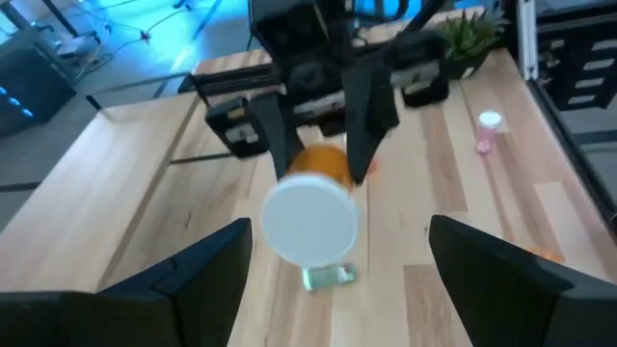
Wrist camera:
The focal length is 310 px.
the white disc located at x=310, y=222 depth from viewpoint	0.14m
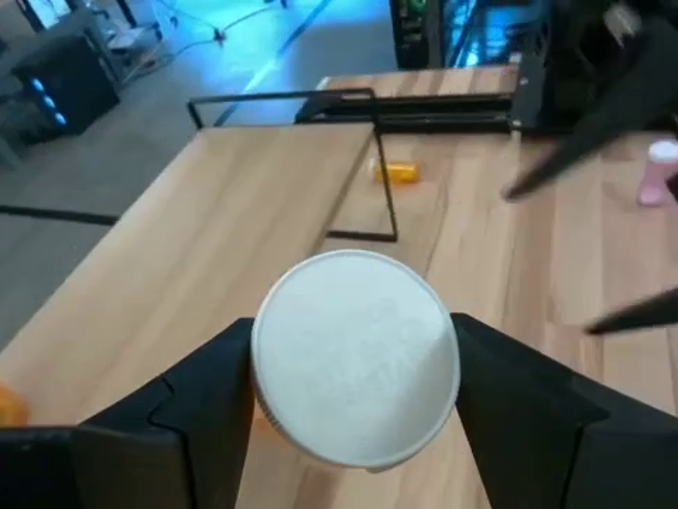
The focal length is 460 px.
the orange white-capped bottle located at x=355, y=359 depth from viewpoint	0.09m
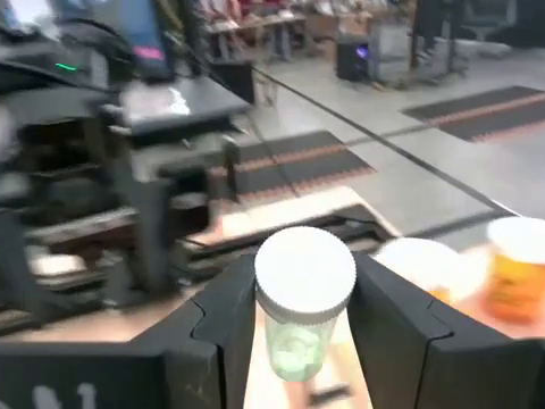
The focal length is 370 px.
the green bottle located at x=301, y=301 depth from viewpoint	0.09m
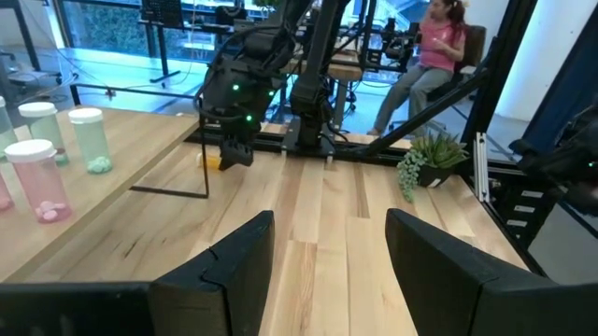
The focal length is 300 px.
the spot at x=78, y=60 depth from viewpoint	3.96m
